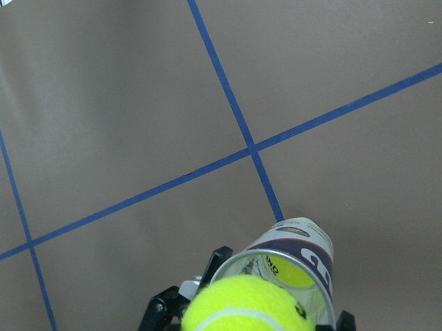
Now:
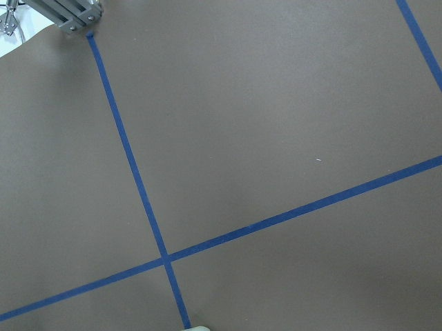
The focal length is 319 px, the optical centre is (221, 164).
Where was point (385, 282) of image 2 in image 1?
out of view
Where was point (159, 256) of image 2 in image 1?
[245, 147]
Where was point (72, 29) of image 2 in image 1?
out of view
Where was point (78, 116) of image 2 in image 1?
[150, 9]
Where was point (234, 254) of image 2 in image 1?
[331, 137]
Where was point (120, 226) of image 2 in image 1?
[201, 119]
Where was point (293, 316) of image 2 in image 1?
[402, 197]
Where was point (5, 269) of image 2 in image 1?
[81, 175]
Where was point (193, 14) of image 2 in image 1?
out of view
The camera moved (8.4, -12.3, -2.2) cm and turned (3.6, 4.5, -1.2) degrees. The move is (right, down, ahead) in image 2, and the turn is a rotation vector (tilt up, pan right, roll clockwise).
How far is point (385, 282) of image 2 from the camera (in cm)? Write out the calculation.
Match in image 1: out of view, so can't triangulate
Depth: about 36.5 cm
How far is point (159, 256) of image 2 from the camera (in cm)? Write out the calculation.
Match in image 1: (245, 147)
Lens distortion: small
With the camera's turn undone = (245, 147) rotated by (-3.6, -4.5, 1.2) degrees = (220, 167)
Disparity in y = 167 - 256 = -89 px
Pixels from centre = 167 - 164 = 3 px
Depth = (focal length * move down - pixels from centre * move ahead) / disparity = (319 * (-12.3) - 3 * (-2.2)) / (-89) = (-3923.7 - (-6.6)) / (-89) = -3917.1 / (-89) = 44.0 cm
